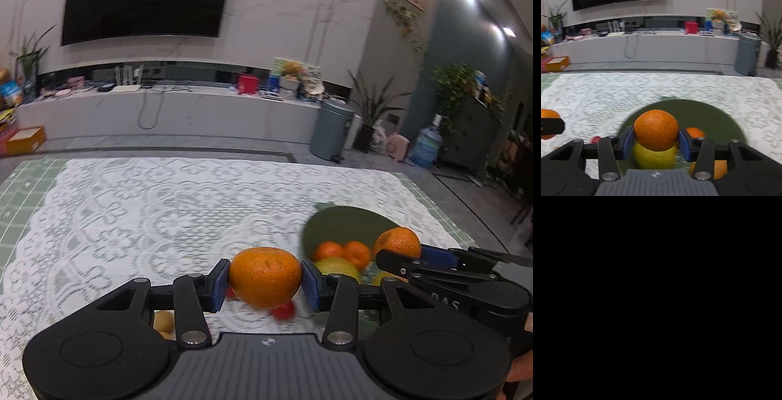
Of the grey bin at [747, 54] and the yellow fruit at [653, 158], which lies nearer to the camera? yellow fruit
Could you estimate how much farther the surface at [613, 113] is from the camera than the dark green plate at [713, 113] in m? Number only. 0.118
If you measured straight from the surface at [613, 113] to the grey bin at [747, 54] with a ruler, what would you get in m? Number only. 1.470
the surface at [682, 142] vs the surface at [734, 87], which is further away surface at [734, 87]
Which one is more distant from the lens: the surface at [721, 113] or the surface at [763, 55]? surface at [763, 55]
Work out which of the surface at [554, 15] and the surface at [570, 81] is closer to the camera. surface at [570, 81]
